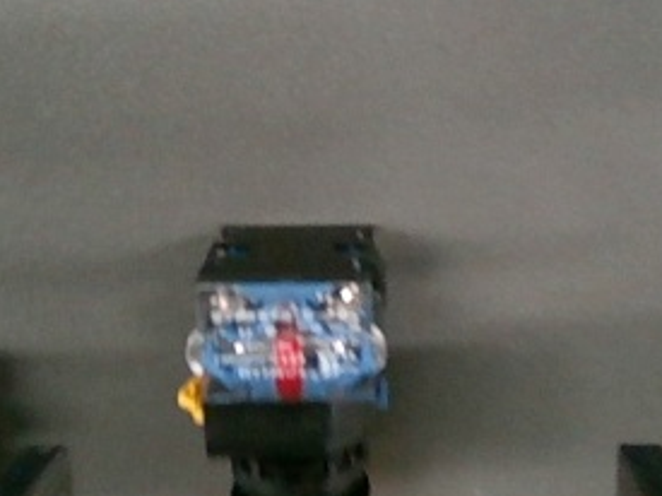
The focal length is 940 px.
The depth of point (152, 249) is 20.2 centimetres.
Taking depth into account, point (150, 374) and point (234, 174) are 5.2 centimetres apart.
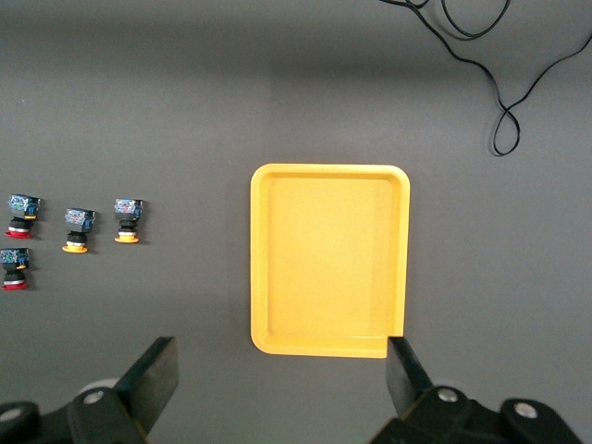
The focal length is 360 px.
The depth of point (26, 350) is 70.1 centimetres.
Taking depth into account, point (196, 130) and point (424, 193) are 41.4 centimetres apart.
